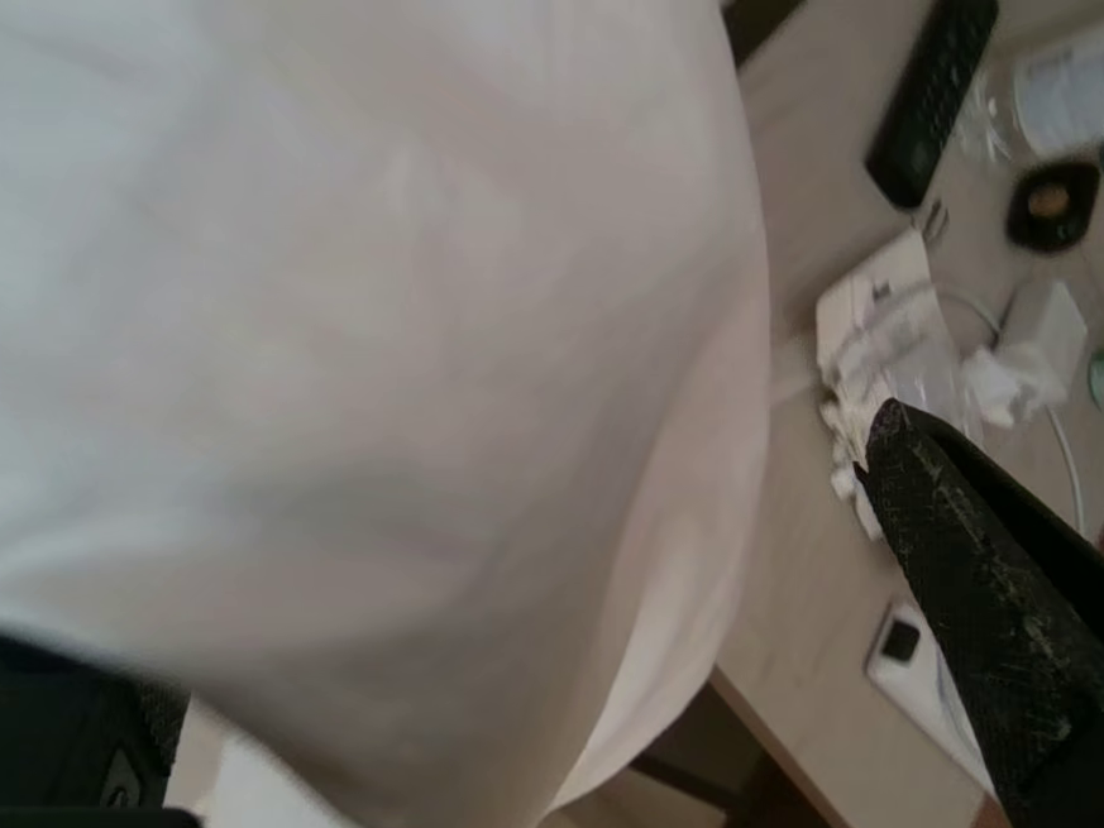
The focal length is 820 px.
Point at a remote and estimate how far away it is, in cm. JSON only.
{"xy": [928, 101], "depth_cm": 50.2}
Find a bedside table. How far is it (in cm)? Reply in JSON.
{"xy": [834, 606], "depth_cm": 47.2}
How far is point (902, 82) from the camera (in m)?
0.52
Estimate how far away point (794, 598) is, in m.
0.46
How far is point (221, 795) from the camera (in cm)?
16.1
